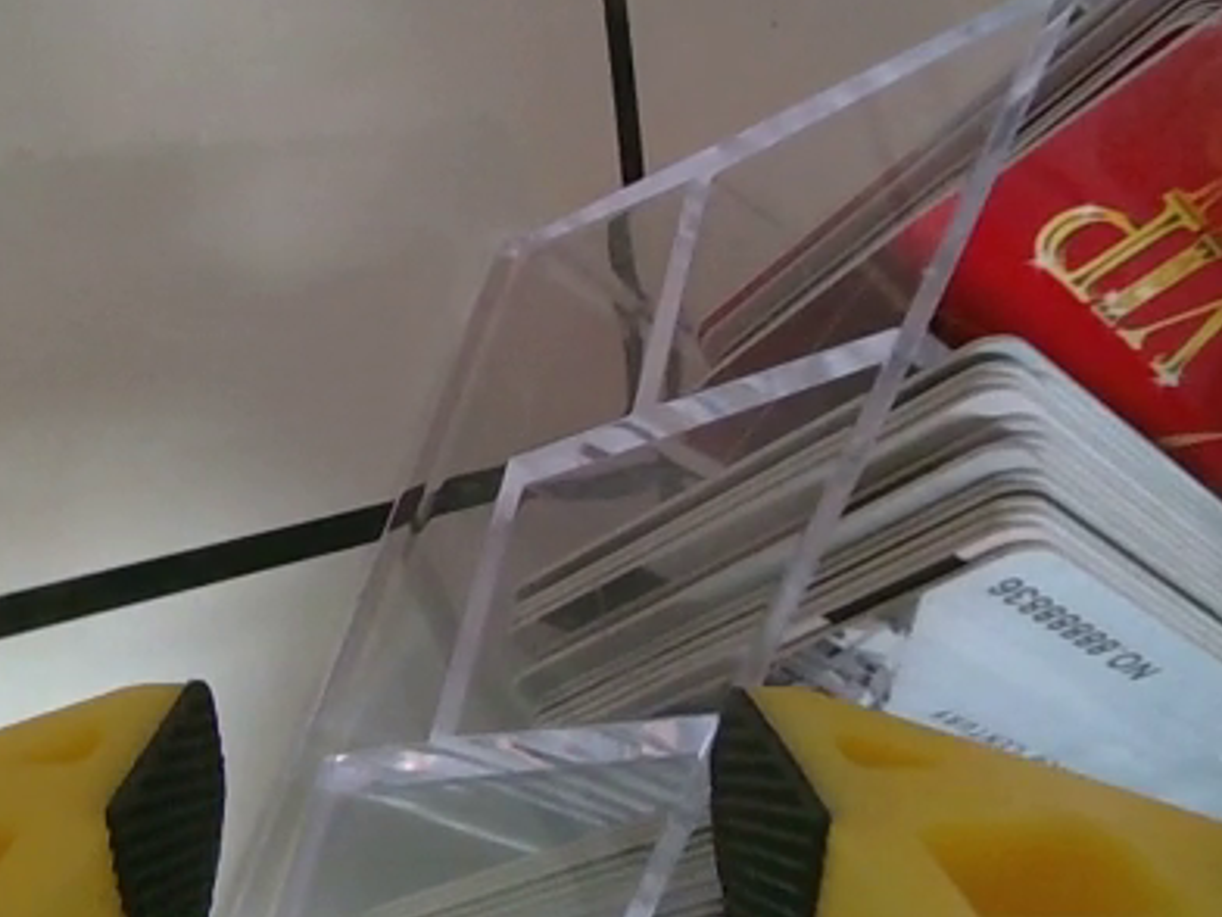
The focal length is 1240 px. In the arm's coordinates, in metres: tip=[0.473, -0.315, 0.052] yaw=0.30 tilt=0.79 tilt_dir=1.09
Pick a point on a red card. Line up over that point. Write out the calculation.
Red card: at (1173, 272)
Spot straight below the gripper: (240, 648)
Offset right in the image ~ 0.056 m
Offset up in the image ~ 0.037 m
Image right, in the arm's axes = (cos(yaw), sin(yaw)) = (cos(0.30), sin(0.30)) = (0.955, 0.296)
Image up, in the arm's axes = (-sin(yaw), cos(yaw)) = (-0.296, 0.955)
Move = offset right * image right + offset up * image up = 0.056 * (0.955, 0.296) + 0.037 * (-0.296, 0.955) = (0.043, 0.052) m
Target = tip + move = (0.473, -0.315) + (0.043, 0.052) = (0.516, -0.263) m
Length of the move = sqrt(0.043**2 + 0.052**2) = 0.067 m
Already lined up (within 0.02 m)? 0.067 >= 0.02, so no
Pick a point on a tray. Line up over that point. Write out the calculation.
Tray: at (706, 444)
Spot straight below the gripper: (240, 648)
Offset right in the image ~ 0.029 m
Offset up in the image ~ 0.021 m
Image right, in the arm's axes = (cos(yaw), sin(yaw)) = (cos(0.30), sin(0.30)) = (0.955, 0.296)
Image up, in the arm's axes = (-sin(yaw), cos(yaw)) = (-0.296, 0.955)
Move = offset right * image right + offset up * image up = 0.029 * (0.955, 0.296) + 0.021 * (-0.296, 0.955) = (0.021, 0.029) m
Target = tip + move = (0.473, -0.315) + (0.021, 0.029) = (0.494, -0.286) m
Length of the move = sqrt(0.021**2 + 0.029**2) = 0.036 m
Already lined up (within 0.02 m)? 0.036 >= 0.02, so no
